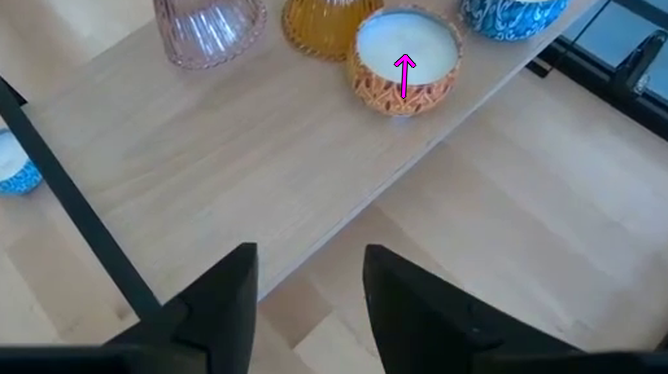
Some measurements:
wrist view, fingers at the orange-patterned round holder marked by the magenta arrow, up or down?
up
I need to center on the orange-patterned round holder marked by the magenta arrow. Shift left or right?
right
